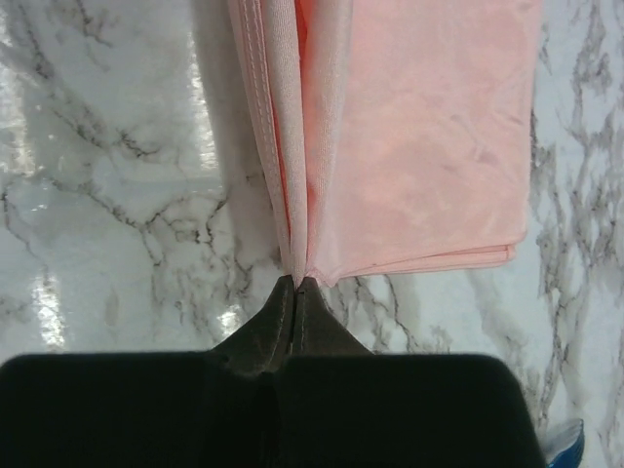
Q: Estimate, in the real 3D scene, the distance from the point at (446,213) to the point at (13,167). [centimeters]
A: Around 23.4 centimeters, point to point.
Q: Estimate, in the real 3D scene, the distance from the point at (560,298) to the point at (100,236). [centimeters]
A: Around 32.7 centimeters, point to point.
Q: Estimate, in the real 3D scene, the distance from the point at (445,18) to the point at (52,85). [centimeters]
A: Around 21.9 centimeters, point to point.
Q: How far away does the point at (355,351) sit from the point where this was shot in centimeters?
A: The camera is 8.0 centimeters from the point at (355,351).
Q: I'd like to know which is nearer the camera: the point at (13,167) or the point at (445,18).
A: The point at (13,167) sits closer.
